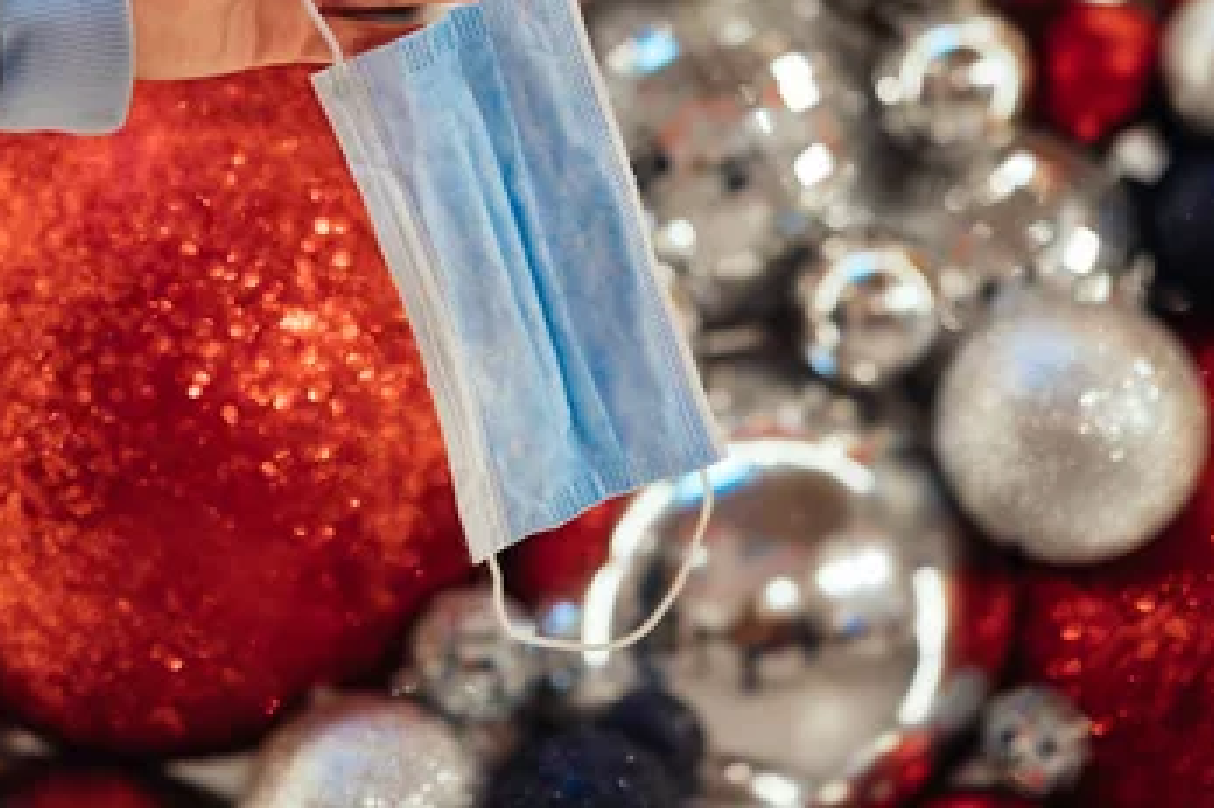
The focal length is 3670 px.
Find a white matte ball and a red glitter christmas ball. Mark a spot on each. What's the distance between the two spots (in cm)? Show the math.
White matte ball: at (1072, 428), depth: about 147.5 cm
Red glitter christmas ball: at (134, 421), depth: about 143.3 cm
Difference across the image: about 37.3 cm
Depth difference = 147.5 - 143.3 = 4.2 cm
Total distance = sqrt(difference across the image^2 + depth difference^2) = sqrt(37.3^2 + 4.2^2) = 37.5 cm
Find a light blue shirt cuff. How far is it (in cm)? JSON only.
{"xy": [61, 19], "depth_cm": 120.4}
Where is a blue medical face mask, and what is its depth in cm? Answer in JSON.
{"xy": [519, 260], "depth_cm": 123.2}
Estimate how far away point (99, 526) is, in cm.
143.8
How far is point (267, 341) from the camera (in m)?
1.431
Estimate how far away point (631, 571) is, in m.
1.469
